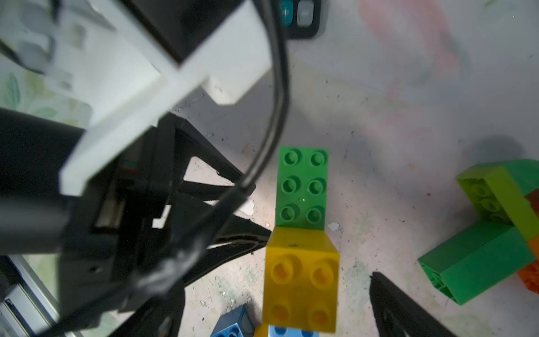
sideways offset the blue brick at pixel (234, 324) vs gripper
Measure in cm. Should be 3.8 centimeters left.
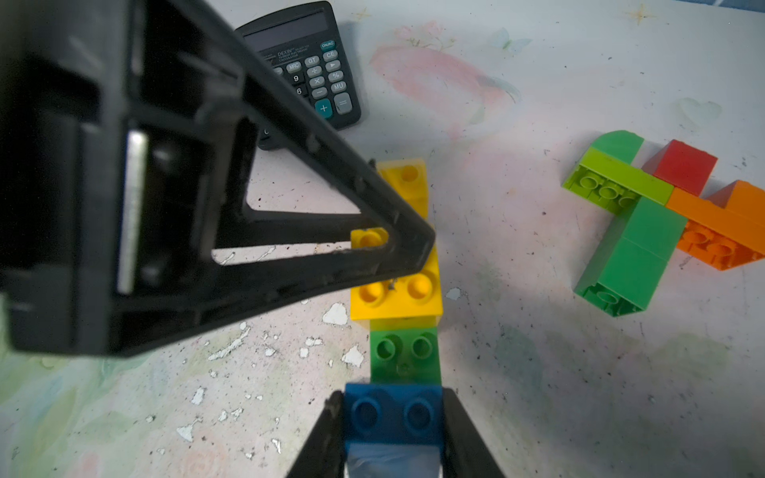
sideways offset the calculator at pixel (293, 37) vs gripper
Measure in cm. Should be 11.4 centimeters left.
